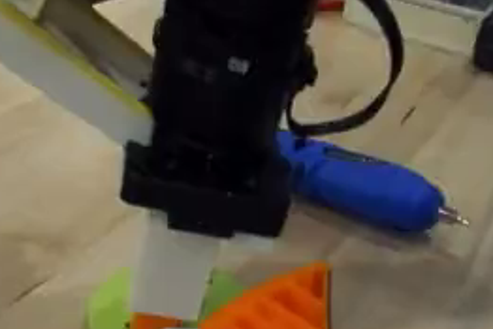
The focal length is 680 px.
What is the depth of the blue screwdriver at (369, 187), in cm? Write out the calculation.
Actual size: about 4.6 cm
Opposite edges: (360, 219), (378, 160)
Size in the image = sqrt((378 - 360)^2 + (219 - 160)^2) = 62 px
Depth = focal length * actual size / size in the image = 680 * 4.6 / 62 = 50.5 cm
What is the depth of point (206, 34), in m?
0.253
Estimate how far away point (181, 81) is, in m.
0.262
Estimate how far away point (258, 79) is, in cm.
26.5
